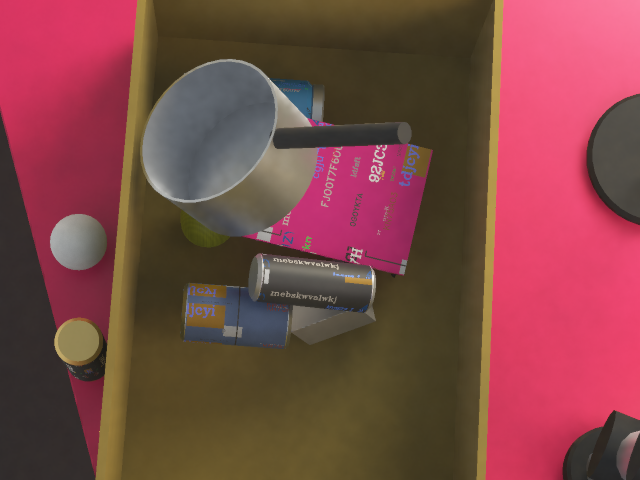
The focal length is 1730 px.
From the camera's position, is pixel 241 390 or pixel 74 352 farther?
pixel 241 390

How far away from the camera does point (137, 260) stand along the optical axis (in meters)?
2.01

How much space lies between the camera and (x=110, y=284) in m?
2.04

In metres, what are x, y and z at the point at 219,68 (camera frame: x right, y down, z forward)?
(-0.109, -0.186, 1.881)

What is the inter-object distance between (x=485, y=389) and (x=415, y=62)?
1.588 feet

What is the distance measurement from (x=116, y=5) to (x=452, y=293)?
0.54 m

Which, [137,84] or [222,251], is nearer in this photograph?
[137,84]

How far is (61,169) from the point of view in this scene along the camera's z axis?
206.6 centimetres

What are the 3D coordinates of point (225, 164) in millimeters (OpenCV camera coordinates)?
(-105, -84, 1928)

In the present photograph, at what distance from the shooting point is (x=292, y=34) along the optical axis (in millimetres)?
2069

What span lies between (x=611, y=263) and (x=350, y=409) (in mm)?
360

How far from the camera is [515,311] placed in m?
2.05

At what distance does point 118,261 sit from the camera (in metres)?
1.82

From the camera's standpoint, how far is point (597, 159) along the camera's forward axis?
6.818ft

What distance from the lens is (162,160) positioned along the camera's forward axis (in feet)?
6.24

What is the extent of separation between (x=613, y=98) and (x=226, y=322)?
570 mm

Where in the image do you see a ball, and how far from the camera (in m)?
[78, 242], 1.982 m

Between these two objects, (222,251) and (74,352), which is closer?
(74,352)
